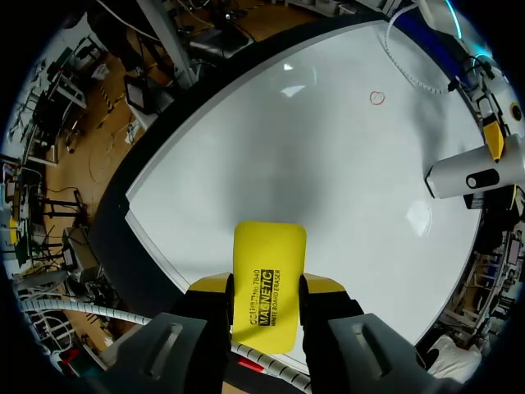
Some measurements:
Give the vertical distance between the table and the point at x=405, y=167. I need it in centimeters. 0.0
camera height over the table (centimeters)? 18.0
